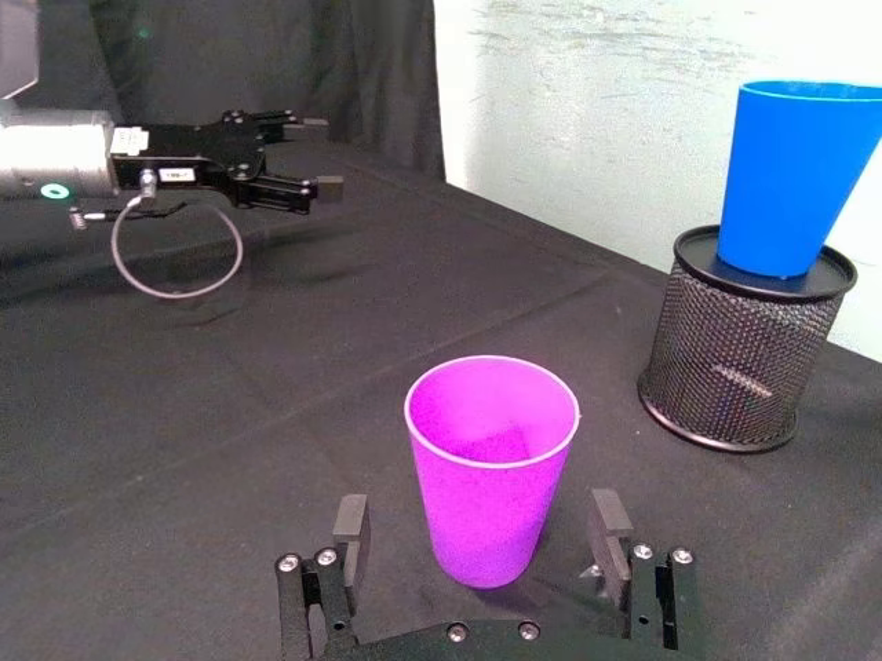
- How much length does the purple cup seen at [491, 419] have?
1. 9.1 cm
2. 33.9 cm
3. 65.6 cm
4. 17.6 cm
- 1. 9.1 cm
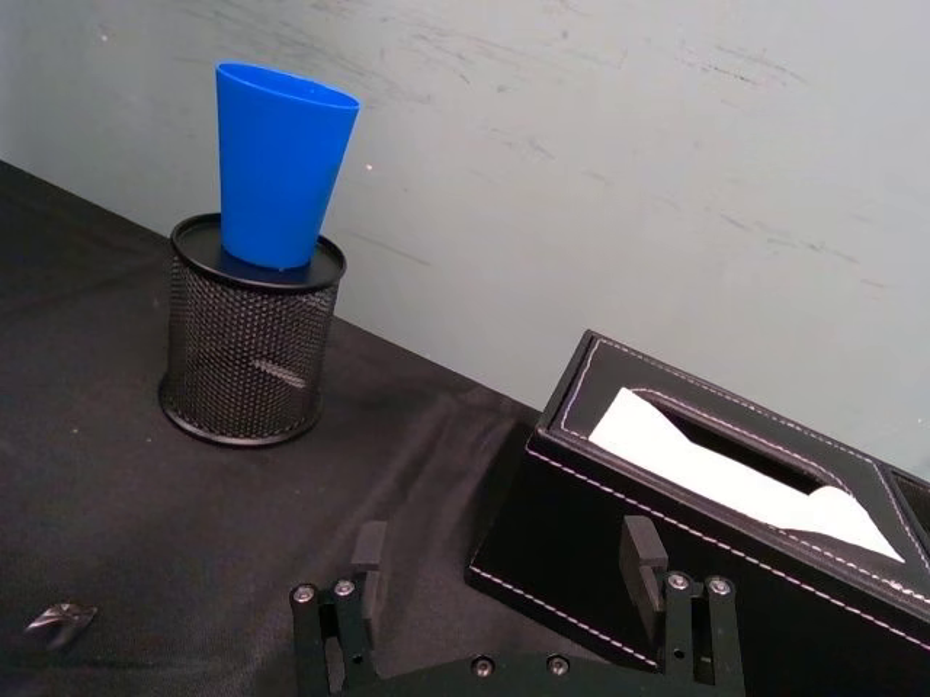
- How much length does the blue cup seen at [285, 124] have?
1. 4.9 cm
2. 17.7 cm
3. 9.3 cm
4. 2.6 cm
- 3. 9.3 cm
